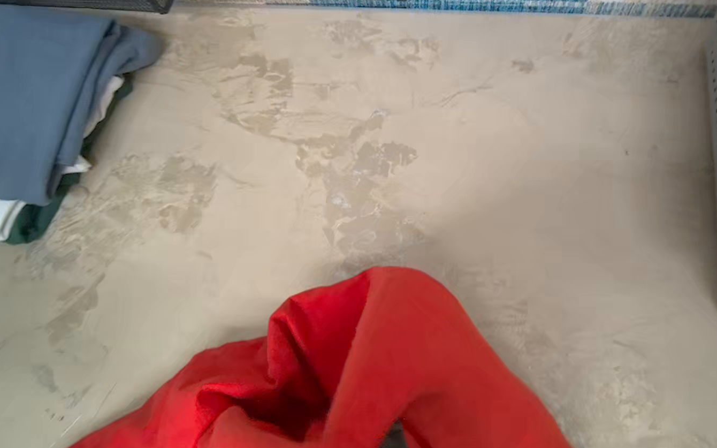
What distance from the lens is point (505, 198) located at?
13.13 inches

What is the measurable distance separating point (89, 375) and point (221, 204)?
7.40 inches

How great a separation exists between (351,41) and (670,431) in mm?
453

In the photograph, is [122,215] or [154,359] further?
[122,215]

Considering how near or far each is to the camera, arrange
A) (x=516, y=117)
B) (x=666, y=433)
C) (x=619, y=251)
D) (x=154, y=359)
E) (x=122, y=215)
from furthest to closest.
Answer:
(x=122, y=215)
(x=516, y=117)
(x=154, y=359)
(x=619, y=251)
(x=666, y=433)

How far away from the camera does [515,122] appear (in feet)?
1.178

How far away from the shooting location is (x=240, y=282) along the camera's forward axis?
1.143ft

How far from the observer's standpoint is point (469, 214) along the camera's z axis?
0.334m

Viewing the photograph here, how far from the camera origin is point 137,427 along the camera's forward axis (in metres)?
0.283

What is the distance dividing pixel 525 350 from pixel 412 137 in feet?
0.697

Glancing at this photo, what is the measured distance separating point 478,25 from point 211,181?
1.120 feet

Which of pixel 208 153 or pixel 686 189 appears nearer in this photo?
pixel 686 189

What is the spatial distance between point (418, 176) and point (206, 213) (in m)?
0.222

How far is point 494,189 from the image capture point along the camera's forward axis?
0.338 metres

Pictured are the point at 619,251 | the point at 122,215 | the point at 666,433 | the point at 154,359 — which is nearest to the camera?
the point at 666,433

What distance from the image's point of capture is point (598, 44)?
375 mm

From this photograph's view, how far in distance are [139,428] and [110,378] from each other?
8.2cm

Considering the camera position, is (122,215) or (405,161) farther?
(122,215)

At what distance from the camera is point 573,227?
12.36 inches

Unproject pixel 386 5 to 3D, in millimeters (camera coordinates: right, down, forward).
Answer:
(38, -268, 469)

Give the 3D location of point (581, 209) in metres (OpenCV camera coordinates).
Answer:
(0.201, -0.013, 0.319)

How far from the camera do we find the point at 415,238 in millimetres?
334

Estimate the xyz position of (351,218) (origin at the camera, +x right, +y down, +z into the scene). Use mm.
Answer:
(-6, -6, 352)
